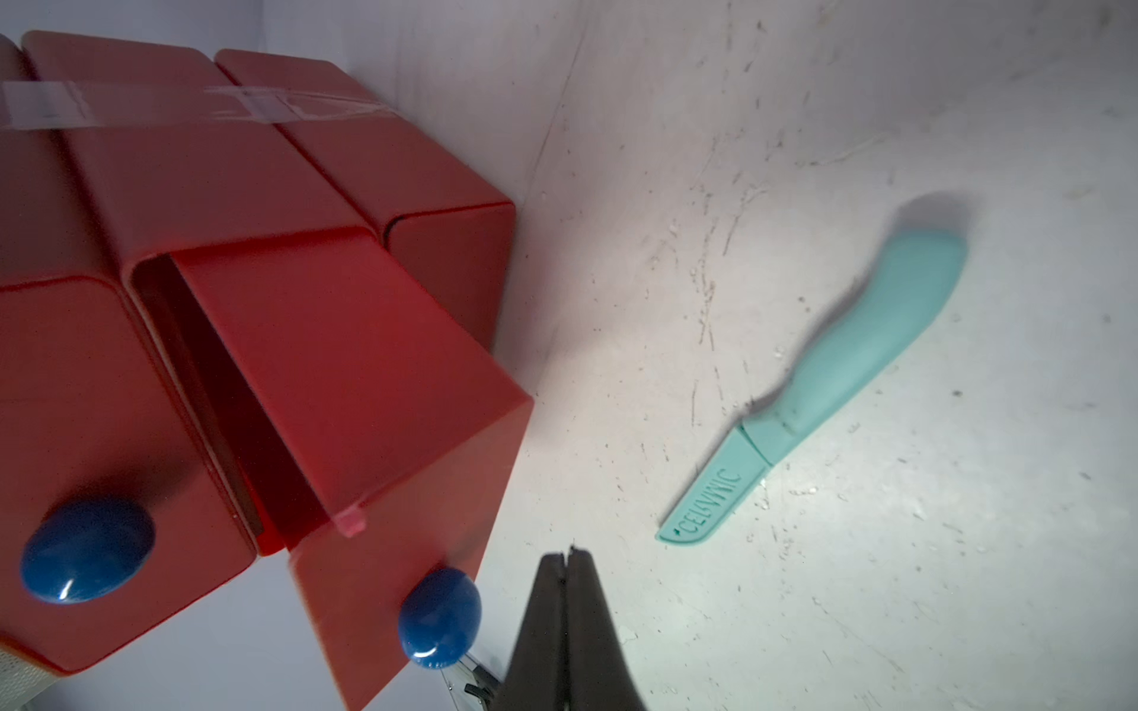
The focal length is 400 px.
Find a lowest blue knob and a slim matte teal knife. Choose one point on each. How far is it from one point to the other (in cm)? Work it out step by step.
Lowest blue knob: at (440, 613), depth ≈ 14.6 cm
Slim matte teal knife: at (902, 300), depth ≈ 11.2 cm
Offset across the image ≈ 17.4 cm
Depth offset = 14.6 − 11.2 = 3.4 cm
Total distance = √(offset across the image² + depth offset²) = √(17.4² + 3.4²) = 17.7 cm
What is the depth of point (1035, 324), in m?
0.101
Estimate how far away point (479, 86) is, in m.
0.206
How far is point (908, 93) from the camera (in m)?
0.103
